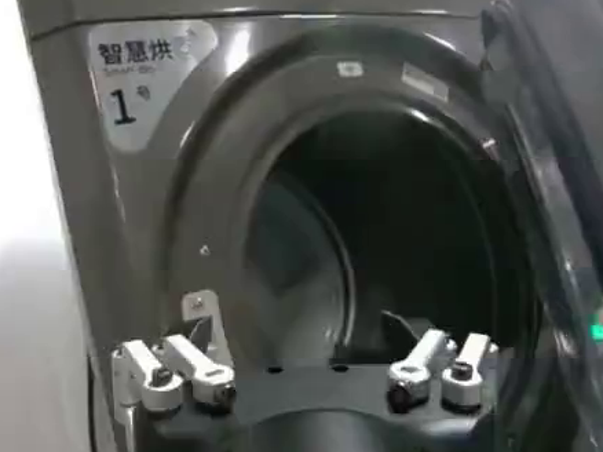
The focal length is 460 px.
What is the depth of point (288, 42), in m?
0.471
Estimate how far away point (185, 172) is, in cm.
41.7
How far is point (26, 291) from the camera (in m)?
1.043
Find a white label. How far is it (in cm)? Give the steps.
Pixel: (146, 54)
Endpoints: (151, 23), (155, 126)
Size in the image = sqrt((155 - 151)^2 + (126 - 23)^2) = 103 px
Real size: about 9.8 cm
Depth = focal length * real size / size in the image = 460 * 9.8 / 103 = 43.8 cm
